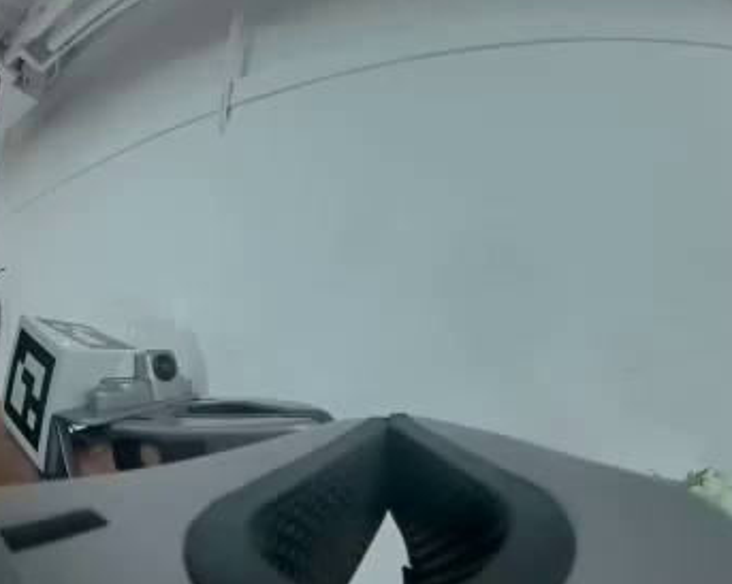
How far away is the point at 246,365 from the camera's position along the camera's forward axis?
38.76 inches

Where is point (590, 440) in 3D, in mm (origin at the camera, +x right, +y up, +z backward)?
(578, -402, -708)

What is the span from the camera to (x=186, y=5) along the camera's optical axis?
1347 millimetres

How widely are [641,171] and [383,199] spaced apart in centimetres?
77.9

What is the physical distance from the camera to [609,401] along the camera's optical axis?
70.4 cm

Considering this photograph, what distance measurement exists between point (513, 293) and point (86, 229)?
189.1 cm

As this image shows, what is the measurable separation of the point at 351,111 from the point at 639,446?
132.2 cm

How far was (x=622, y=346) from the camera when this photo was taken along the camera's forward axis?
707 mm

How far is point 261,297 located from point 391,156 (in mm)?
593

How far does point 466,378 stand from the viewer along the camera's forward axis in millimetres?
811

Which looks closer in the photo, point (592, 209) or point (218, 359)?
point (592, 209)

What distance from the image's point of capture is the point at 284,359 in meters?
0.951

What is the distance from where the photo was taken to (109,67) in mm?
1498

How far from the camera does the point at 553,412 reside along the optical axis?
74.3cm

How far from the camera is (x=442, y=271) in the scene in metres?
0.852

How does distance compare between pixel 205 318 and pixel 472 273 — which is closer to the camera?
pixel 472 273

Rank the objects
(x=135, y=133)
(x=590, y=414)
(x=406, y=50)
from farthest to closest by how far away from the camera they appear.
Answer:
1. (x=135, y=133)
2. (x=406, y=50)
3. (x=590, y=414)

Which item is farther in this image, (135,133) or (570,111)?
(135,133)

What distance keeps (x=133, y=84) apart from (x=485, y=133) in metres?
1.870

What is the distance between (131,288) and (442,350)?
47.99 inches

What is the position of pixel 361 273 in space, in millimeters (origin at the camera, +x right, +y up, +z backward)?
(-12, 51, -911)

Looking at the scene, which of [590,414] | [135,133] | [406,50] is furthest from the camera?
[135,133]

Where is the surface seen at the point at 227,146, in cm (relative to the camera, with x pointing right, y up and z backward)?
(-53.2, 54.5, -109.9)
